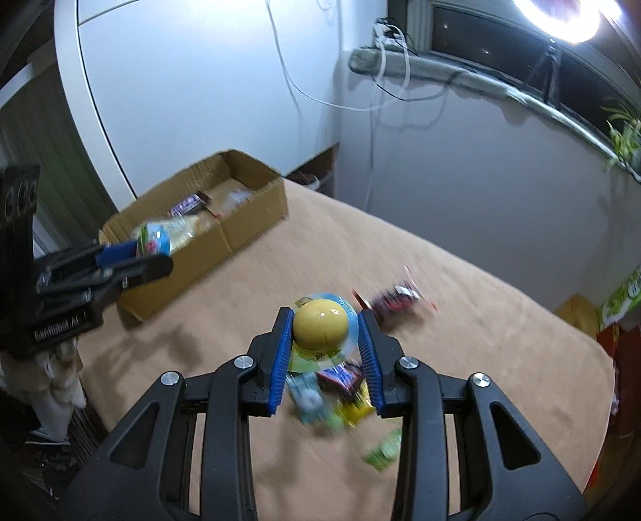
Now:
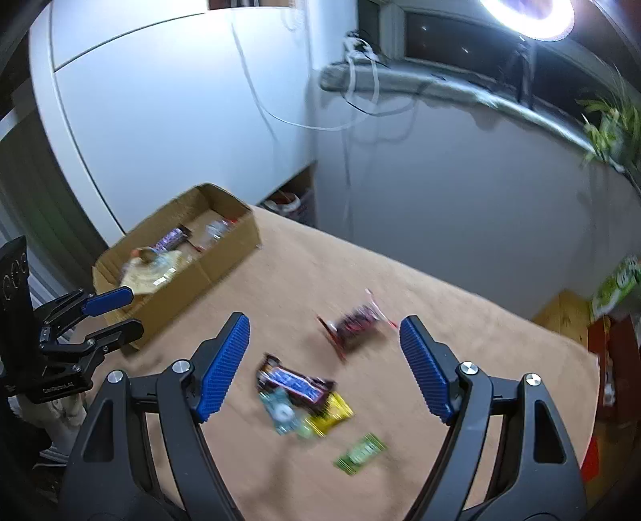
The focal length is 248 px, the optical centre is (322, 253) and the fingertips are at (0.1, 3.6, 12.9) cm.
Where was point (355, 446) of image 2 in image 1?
[388, 438]
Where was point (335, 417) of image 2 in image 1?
[368, 405]
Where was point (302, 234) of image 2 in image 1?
[332, 207]
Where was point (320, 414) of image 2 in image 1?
[353, 401]
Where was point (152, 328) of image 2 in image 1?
[160, 299]
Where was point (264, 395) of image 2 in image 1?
[291, 379]
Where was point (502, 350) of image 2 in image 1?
[533, 339]
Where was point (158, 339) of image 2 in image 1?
[166, 311]
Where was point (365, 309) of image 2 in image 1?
[406, 286]
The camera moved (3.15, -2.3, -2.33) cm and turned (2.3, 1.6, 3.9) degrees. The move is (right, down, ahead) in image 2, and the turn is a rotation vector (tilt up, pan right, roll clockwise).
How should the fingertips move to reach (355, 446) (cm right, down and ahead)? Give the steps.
Same point in image 1: (388, 438)
Lens distortion: too large to triangulate
Depth by eye ≈ 18.3 cm
Right of the camera ≈ 3.1 cm
Down from the camera ≈ 18.5 cm
From the fingertips = (right, down, depth) - fingertips = (3.1, 18.5, 18.3) - (0.1, 3.6, 12.9) = (3.0, 14.9, 5.4) cm
If I closed now, would that point be between the fingertips? no
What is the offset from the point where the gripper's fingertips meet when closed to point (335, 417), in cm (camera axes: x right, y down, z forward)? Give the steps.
Same point in image 1: (368, 405)
Lens distortion: too large to triangulate
Depth by eye ≈ 19.6 cm
Right of the camera ≈ 1.2 cm
Down from the camera ≈ 15.4 cm
From the fingertips = (right, down, depth) - fingertips = (1.2, 15.4, 19.6) - (0.1, 3.6, 12.9) = (1.1, 11.8, 6.7) cm
If I closed now, would that point be between the fingertips? no
